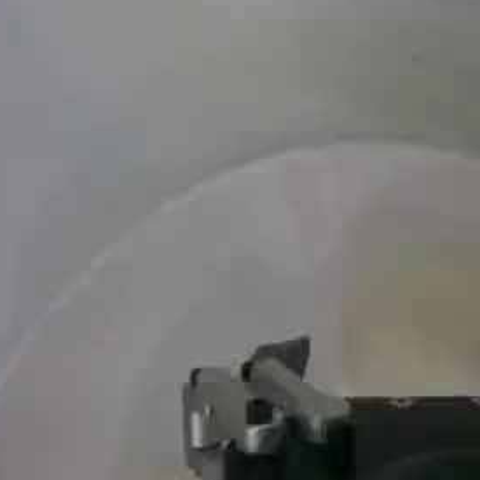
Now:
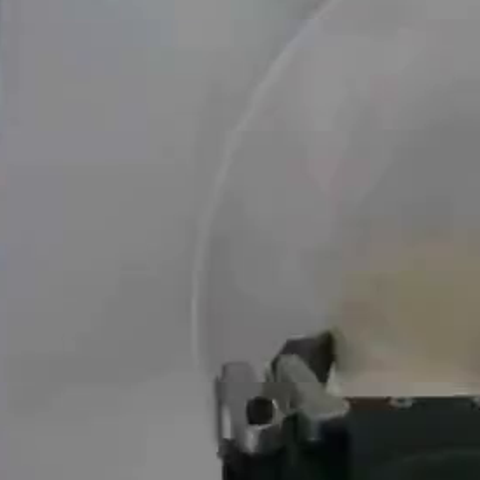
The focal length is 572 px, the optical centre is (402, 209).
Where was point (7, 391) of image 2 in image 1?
out of view
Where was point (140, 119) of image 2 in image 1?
out of view
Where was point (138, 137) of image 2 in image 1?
out of view
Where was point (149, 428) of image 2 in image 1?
out of view
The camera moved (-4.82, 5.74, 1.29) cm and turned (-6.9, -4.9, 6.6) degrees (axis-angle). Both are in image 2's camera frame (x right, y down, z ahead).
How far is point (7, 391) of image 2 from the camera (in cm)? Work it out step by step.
Match in image 1: out of view, so can't triangulate
Depth by eye ≈ 21.0 cm
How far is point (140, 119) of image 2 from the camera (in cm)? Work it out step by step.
Match in image 1: out of view, so can't triangulate
Depth by eye ≈ 21.4 cm
